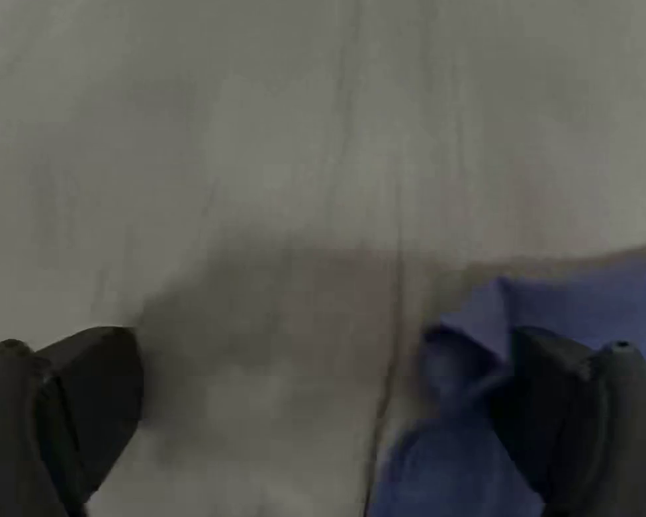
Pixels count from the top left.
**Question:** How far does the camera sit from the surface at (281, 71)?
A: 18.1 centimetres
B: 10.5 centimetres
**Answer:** B

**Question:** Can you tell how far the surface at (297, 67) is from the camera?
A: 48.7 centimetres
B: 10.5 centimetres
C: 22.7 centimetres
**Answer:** B

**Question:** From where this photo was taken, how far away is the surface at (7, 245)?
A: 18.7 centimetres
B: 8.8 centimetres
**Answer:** B

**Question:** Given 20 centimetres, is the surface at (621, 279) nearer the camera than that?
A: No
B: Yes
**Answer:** B

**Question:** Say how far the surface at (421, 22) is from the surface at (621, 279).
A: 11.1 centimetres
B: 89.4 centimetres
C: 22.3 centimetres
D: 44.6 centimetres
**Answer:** A

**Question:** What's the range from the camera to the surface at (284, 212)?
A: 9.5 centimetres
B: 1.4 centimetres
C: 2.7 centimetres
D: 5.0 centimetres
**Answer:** A

